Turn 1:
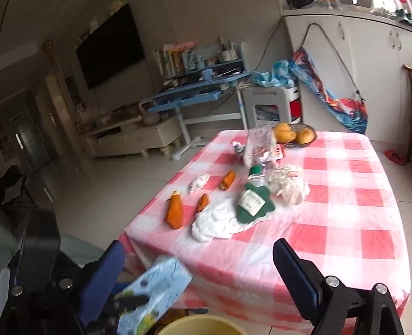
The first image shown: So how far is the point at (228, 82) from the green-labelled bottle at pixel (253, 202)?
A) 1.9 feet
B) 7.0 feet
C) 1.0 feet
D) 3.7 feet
D
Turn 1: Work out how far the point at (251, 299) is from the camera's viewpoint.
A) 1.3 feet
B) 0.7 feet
B
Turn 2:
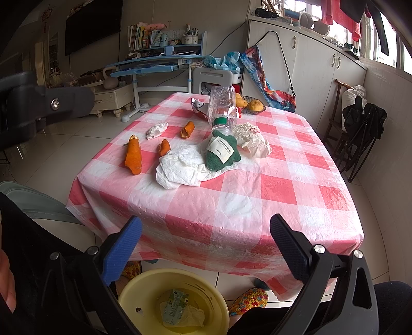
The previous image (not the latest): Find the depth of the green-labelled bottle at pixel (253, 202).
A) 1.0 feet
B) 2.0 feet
A
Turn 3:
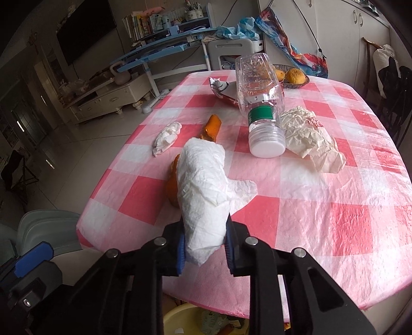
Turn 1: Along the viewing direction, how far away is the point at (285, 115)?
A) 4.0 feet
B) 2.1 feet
A
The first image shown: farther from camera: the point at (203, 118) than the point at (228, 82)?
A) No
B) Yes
B
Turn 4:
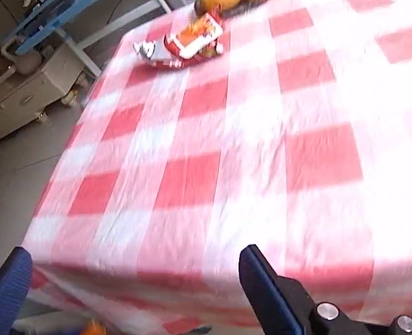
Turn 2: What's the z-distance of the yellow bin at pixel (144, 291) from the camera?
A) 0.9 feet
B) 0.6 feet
A
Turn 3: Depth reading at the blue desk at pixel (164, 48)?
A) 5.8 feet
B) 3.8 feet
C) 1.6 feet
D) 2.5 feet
D
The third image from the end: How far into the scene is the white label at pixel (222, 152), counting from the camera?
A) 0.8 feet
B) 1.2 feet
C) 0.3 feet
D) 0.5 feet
A
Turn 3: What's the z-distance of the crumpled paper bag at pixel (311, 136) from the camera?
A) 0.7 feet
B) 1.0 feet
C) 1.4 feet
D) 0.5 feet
D
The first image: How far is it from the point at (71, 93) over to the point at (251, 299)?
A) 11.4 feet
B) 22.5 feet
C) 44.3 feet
A
